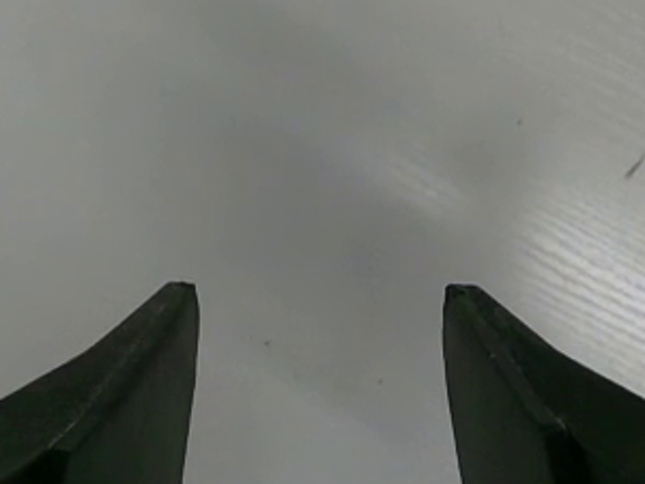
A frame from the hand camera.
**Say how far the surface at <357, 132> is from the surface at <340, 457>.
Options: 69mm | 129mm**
129mm

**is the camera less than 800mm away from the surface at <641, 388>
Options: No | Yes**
Yes

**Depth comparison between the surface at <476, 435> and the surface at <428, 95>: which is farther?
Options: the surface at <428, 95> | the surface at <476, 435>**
the surface at <428, 95>

